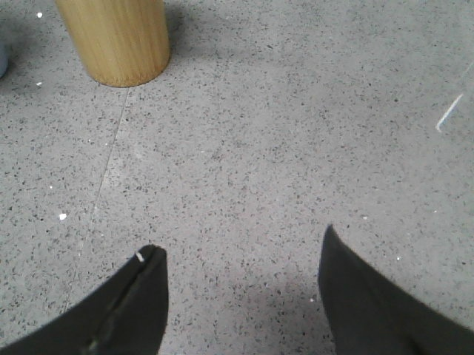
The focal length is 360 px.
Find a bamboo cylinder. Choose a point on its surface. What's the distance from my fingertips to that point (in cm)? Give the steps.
Where the fingertips would meet: pixel (244, 268), depth ≈ 11.7 cm
Bamboo cylinder: pixel (119, 36), depth ≈ 27.8 cm
Forward = object depth - fingertip depth = 27.8 - 11.7 = 16.1 cm
Right of the fingertips ≈ -9.0 cm
Down from the fingertips ≈ -13.2 cm
Total distance = sqrt(forward^2 + right^2 + down^2) = sqrt(16.1^2 + (-9.0)^2 + (-13.2)^2) = 22.7 cm
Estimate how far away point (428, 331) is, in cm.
6.6
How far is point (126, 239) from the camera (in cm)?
25.8
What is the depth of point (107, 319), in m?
0.073
